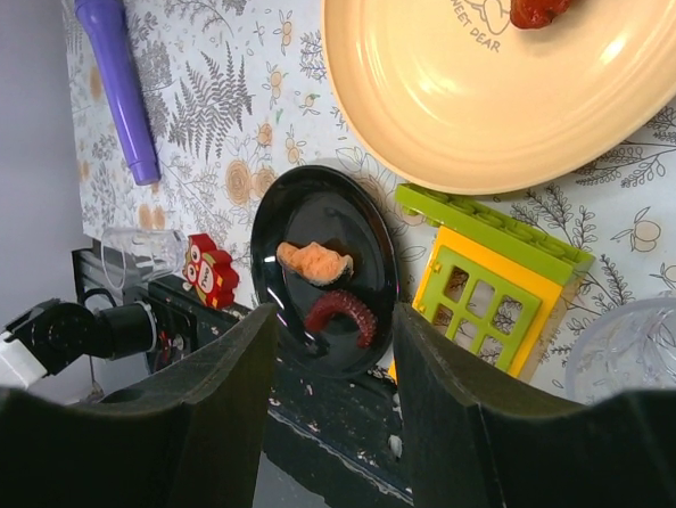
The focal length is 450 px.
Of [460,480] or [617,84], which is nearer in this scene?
[460,480]

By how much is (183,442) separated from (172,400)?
0.011 m

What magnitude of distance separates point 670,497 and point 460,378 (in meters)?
0.054

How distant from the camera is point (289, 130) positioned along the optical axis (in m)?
0.339

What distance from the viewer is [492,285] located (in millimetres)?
204

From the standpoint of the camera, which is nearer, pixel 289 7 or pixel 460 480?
pixel 460 480

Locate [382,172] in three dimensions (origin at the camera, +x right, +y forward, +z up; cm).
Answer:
(2.8, 28.2, 5.1)

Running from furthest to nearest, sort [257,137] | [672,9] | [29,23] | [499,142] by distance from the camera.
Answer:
[29,23]
[257,137]
[499,142]
[672,9]

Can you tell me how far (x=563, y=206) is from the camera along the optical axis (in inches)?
8.25

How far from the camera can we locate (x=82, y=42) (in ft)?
2.044

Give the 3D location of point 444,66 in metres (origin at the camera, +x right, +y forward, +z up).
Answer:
(0.057, 0.238, 0.100)

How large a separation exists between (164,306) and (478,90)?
1.460 ft

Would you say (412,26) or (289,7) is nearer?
(412,26)

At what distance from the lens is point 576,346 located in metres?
0.207

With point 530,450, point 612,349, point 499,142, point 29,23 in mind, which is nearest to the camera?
point 530,450

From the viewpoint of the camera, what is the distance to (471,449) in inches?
2.41

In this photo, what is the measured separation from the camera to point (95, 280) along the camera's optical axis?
739mm

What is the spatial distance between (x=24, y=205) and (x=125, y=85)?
1.145ft

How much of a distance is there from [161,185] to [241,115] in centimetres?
17.9

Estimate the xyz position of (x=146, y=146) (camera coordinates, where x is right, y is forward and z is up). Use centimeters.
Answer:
(-21.2, 49.2, 11.9)

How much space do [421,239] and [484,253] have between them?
64 millimetres

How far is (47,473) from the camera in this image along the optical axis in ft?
0.126

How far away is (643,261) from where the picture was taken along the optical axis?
19.0cm
